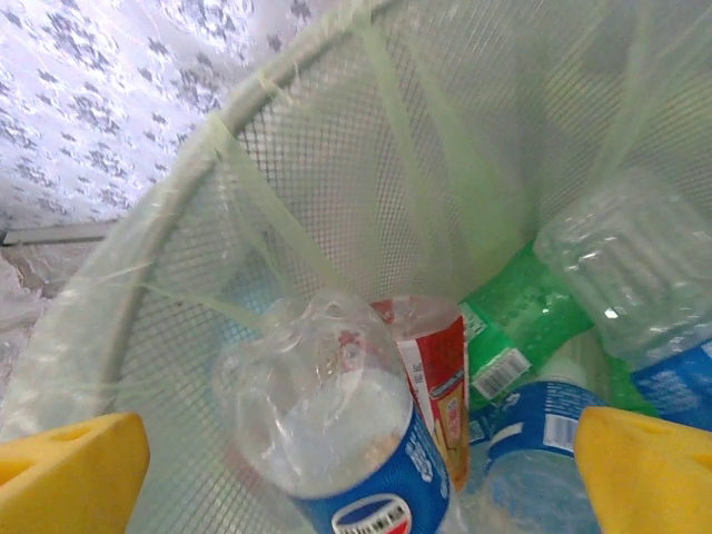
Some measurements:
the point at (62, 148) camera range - 446 millimetres.
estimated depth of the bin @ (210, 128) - 134 millimetres.
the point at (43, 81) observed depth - 356 millimetres.
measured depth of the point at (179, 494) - 123 millimetres.
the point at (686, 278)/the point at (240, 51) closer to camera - The point at (686, 278).
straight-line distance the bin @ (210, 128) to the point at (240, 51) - 207 millimetres.
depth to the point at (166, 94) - 355 millimetres.
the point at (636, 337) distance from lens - 183 millimetres.
